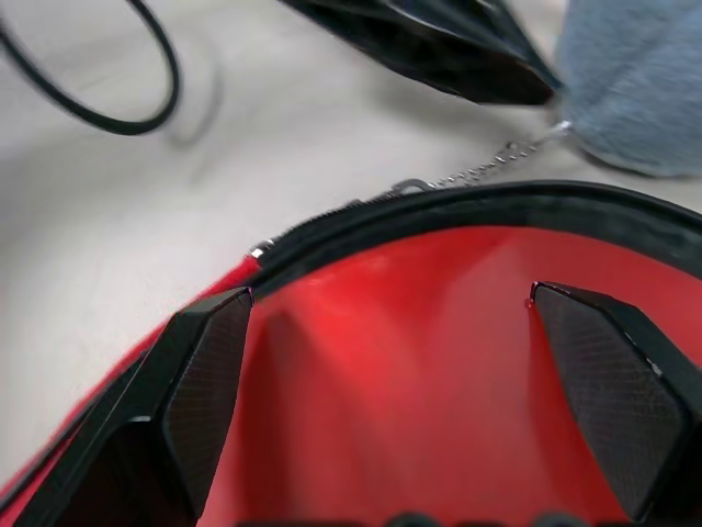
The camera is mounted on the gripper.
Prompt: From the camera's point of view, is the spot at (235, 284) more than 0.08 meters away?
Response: Yes.

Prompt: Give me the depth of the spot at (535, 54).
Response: 10.1 centimeters.

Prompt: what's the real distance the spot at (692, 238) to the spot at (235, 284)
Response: 12.3 centimeters.

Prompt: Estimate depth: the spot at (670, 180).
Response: 13.9 centimeters.

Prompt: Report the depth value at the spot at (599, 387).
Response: 7.6 centimeters.

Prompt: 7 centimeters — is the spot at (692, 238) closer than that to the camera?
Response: No.

